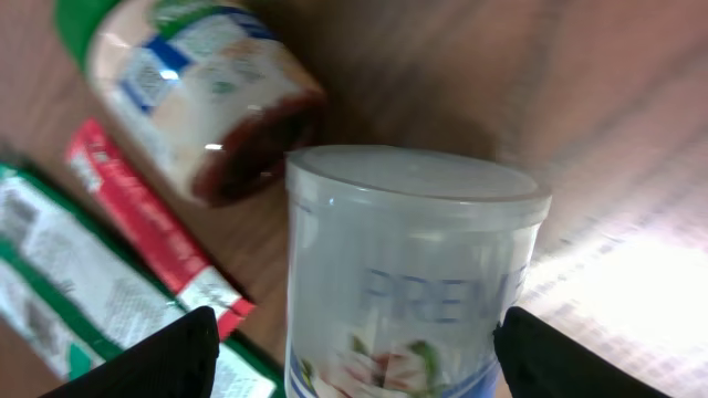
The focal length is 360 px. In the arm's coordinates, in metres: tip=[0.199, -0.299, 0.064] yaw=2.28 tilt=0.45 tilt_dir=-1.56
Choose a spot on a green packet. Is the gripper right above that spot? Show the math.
Green packet: pixel (84, 303)
Where the gripper would land: (410, 250)
Error right in the image ≈ -0.210 m
Error up in the image ≈ -0.059 m
Image right, in the arm's axes = (cos(yaw), sin(yaw)) = (cos(2.28), sin(2.28)) = (-0.651, 0.759)
Image up, in the arm's axes = (-sin(yaw), cos(yaw)) = (-0.759, -0.651)
Move = error right × image right + error up × image up = -0.210 × (-0.651, 0.759) + (-0.059) × (-0.759, -0.651) = (0.181, -0.121) m
New position = tip + move = (0.199, -0.299) + (0.181, -0.121) = (0.380, -0.420) m
Length of the move = √(0.181² + (-0.121)²) = 0.218 m
Lined up (within 0.02 m)? 0.218 ≥ 0.02, so no
